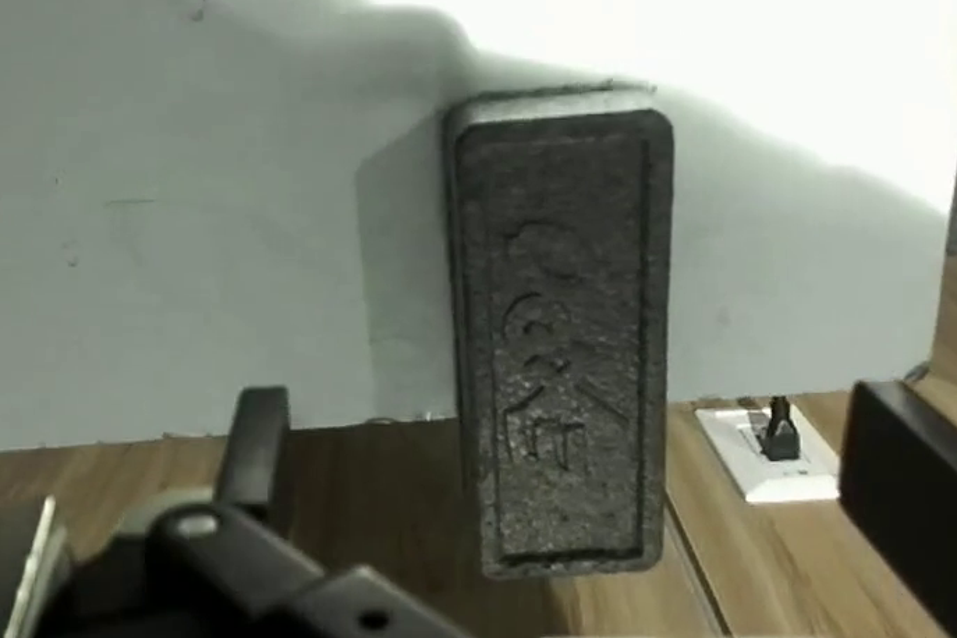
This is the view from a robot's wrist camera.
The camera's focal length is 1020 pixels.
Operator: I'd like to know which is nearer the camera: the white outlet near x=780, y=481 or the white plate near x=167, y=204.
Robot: white plate
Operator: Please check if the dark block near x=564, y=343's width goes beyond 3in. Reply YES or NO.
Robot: NO
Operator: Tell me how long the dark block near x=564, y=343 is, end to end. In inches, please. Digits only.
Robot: 4.9
